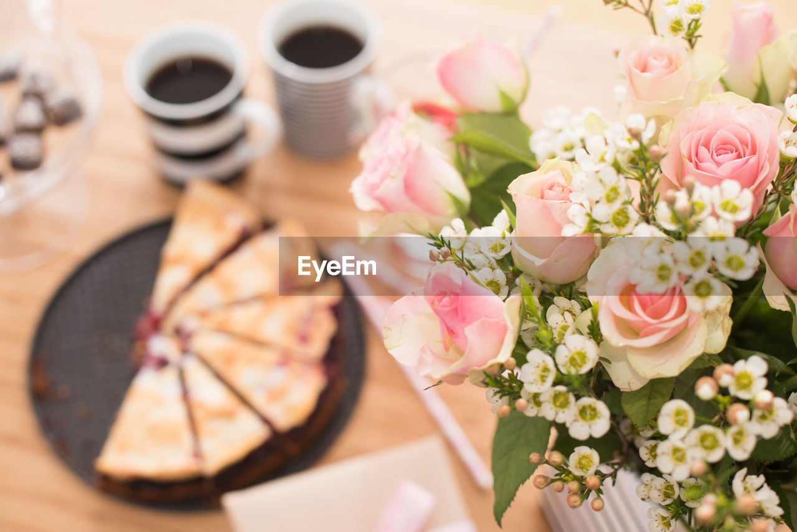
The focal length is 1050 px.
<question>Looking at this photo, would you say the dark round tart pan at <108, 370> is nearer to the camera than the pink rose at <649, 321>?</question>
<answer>No.</answer>
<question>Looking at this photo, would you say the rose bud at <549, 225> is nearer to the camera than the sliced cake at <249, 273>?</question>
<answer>Yes.</answer>
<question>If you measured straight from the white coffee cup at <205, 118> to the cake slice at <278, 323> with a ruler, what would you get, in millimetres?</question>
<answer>157</answer>
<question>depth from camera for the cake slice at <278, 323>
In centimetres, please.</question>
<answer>77.2</answer>
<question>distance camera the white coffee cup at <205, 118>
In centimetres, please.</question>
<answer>74.7</answer>
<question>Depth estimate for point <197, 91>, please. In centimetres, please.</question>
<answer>76.7</answer>
